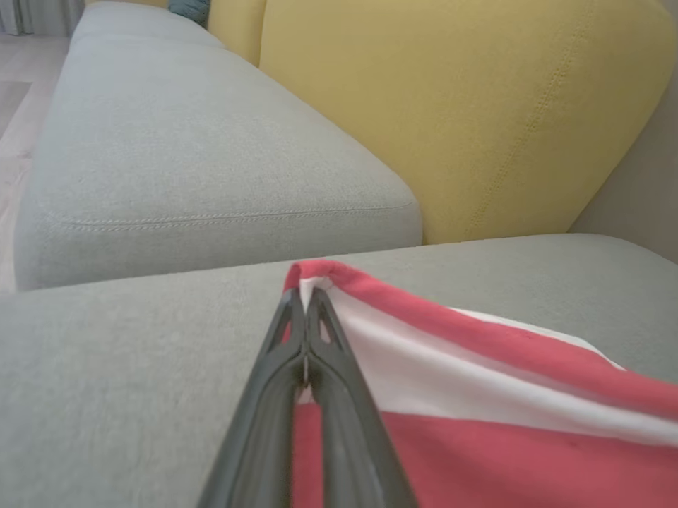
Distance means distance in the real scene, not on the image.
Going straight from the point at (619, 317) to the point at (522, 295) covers 9.4 cm.
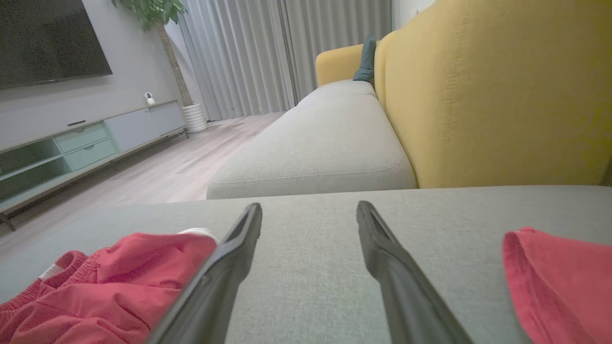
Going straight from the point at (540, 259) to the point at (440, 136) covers 33.8 cm.
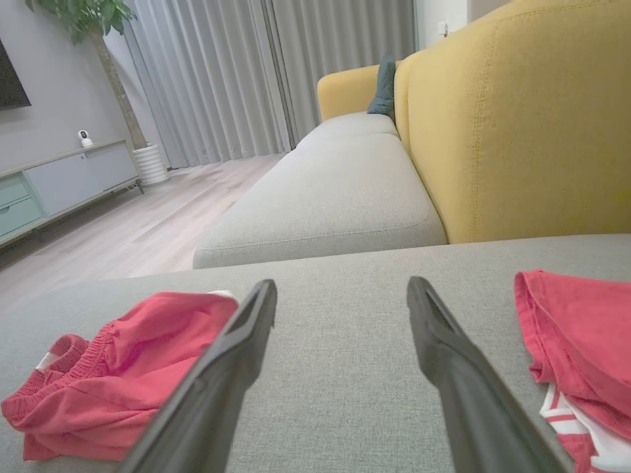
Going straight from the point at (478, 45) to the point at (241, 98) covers 365.2 cm.
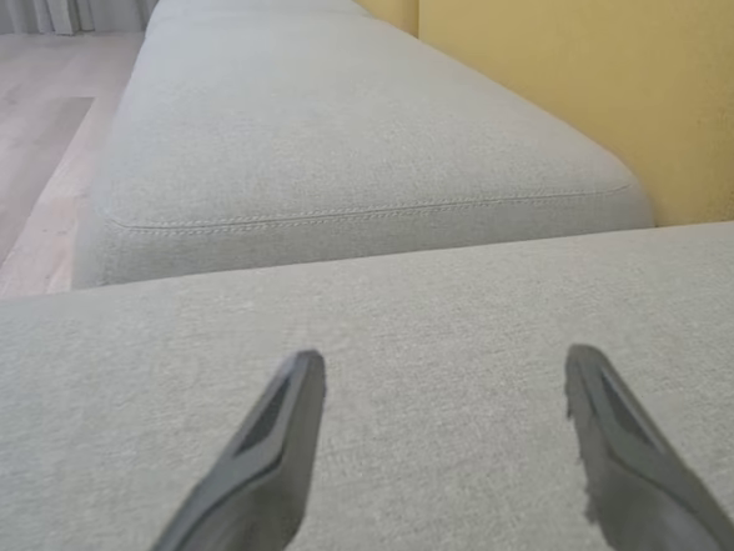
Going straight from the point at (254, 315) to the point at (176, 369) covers 5.3 cm.
